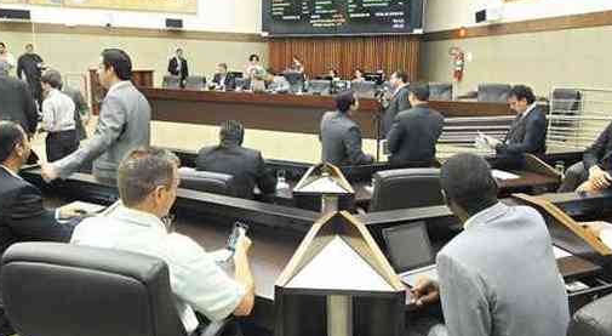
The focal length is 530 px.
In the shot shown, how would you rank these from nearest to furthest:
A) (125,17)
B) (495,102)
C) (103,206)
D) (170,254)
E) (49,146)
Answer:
1. (170,254)
2. (103,206)
3. (49,146)
4. (495,102)
5. (125,17)

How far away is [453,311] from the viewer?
1.46 metres

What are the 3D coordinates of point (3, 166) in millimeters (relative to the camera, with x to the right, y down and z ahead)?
(-1208, -5, 2097)

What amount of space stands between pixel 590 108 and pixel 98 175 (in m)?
7.06

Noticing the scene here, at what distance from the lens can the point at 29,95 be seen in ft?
16.7

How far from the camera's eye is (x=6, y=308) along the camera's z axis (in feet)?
4.91

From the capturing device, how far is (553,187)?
12.8ft

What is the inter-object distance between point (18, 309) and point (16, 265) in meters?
0.16

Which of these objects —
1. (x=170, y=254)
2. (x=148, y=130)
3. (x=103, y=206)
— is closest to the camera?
(x=170, y=254)

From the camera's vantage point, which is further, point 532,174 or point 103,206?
point 532,174

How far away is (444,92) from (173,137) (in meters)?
4.54

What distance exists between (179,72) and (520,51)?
292 inches

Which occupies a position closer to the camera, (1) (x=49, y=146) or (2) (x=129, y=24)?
(1) (x=49, y=146)

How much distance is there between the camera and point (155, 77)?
12.7 metres

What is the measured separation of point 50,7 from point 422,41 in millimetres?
8169

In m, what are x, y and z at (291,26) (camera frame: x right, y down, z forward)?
(-0.35, -3.44, 12.79)

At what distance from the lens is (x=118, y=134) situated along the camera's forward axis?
3.15 m

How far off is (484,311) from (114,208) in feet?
4.07

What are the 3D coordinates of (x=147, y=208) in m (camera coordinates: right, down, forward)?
(-0.52, 0.13, 1.72)

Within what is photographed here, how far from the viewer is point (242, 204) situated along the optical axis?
2367 mm

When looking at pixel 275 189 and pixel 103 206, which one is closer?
pixel 103 206

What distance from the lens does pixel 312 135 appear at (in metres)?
9.01

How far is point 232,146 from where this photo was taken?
3387 mm
